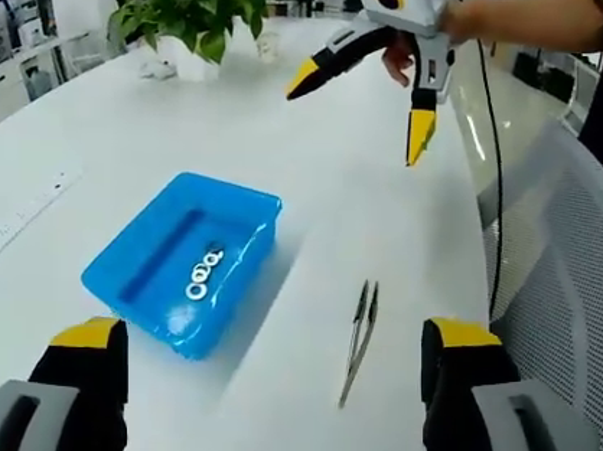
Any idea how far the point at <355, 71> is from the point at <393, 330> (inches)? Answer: Roughly 27.6 in.
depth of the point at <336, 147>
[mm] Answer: Roughly 456 mm.
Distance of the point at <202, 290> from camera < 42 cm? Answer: Yes
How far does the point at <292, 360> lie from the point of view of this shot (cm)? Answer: Roughly 23.2 cm.
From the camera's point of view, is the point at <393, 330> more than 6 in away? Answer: Yes
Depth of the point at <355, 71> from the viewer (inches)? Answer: It's roughly 29.0 in from the lens.
